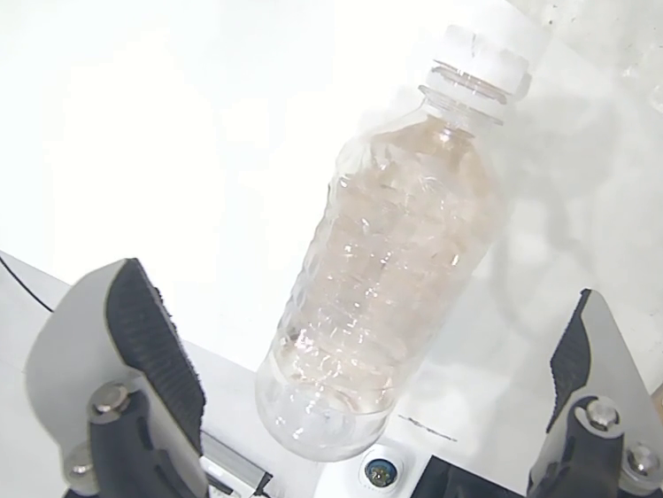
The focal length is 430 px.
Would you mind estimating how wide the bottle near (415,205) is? 6.3 centimetres
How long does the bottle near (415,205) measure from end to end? 17.3 centimetres
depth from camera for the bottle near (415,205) 15.2 centimetres
